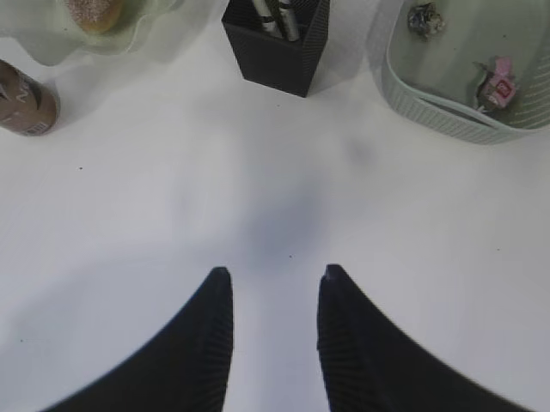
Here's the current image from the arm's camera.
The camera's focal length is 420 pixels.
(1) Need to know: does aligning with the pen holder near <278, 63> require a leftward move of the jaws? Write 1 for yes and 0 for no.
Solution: 0
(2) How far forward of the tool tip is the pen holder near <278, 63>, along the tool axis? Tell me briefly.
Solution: The gripper's remaining advance to be level with the pen holder near <278, 63> is 11.7 in.
